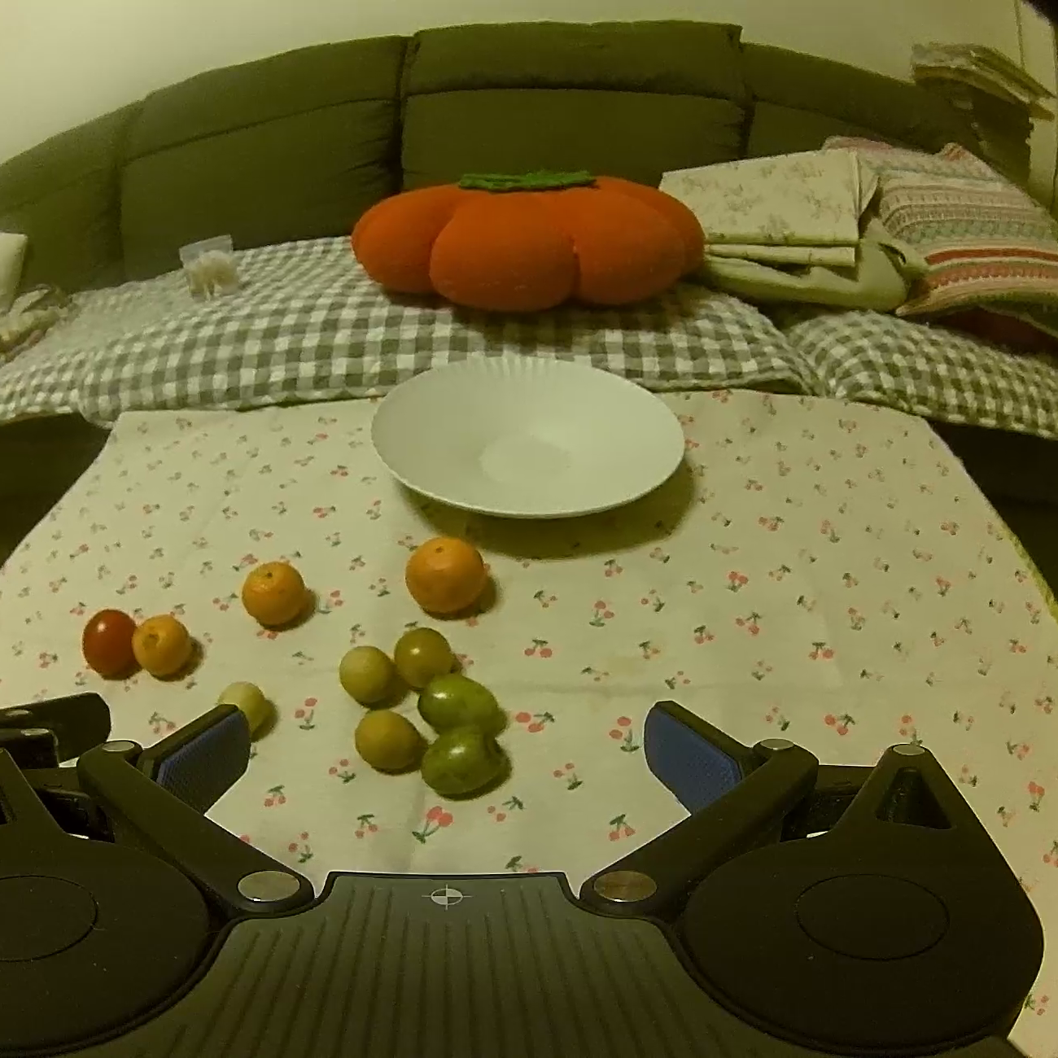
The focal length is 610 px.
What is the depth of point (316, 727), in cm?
27.5
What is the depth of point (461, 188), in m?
0.534
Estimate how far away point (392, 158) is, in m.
0.865
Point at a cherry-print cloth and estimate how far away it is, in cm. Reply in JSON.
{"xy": [815, 570], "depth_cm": 31.6}
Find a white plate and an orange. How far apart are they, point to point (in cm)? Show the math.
White plate: pixel (644, 481), depth ≈ 35.0 cm
Orange: pixel (446, 574), depth ≈ 30.6 cm
Gap across the image ≈ 13.0 cm
Depth gap = 35.0 - 30.6 = 4.4 cm
Straight-line distance = √(gap across the image² + depth gap²) = √(13.0² + 4.4²) = 13.7 cm
